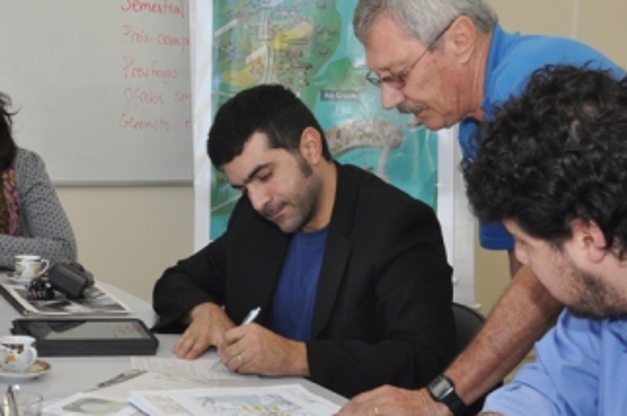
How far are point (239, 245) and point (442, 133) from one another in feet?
4.38

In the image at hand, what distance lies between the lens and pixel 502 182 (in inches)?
47.7

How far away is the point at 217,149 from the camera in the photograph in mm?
2281

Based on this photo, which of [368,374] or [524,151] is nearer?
[524,151]

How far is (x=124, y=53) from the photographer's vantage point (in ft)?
12.7

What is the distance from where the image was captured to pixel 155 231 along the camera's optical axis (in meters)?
4.03

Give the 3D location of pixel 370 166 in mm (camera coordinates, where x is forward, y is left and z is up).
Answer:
(3673, -196, 141)

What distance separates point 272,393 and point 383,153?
200 cm

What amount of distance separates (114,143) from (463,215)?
1.30 metres

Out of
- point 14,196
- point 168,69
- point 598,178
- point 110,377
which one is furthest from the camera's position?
point 168,69

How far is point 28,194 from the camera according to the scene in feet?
10.3

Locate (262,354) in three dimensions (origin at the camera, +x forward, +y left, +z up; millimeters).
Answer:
(1890, 91, -262)

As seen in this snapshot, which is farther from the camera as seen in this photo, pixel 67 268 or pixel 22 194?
pixel 22 194

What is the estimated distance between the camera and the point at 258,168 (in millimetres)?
2252

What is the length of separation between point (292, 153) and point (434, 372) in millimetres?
564

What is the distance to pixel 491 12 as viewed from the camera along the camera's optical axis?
212 cm

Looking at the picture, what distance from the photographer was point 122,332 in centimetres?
210

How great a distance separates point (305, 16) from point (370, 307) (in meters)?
1.69

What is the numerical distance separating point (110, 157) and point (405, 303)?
6.71 feet

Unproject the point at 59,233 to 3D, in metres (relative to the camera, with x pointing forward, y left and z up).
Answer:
(3.10, 0.73, -0.08)

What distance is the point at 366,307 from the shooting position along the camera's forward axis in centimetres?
221

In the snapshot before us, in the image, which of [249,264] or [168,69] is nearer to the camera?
[249,264]

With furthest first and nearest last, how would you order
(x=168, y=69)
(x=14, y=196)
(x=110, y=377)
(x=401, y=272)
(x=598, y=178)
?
(x=168, y=69)
(x=14, y=196)
(x=401, y=272)
(x=110, y=377)
(x=598, y=178)
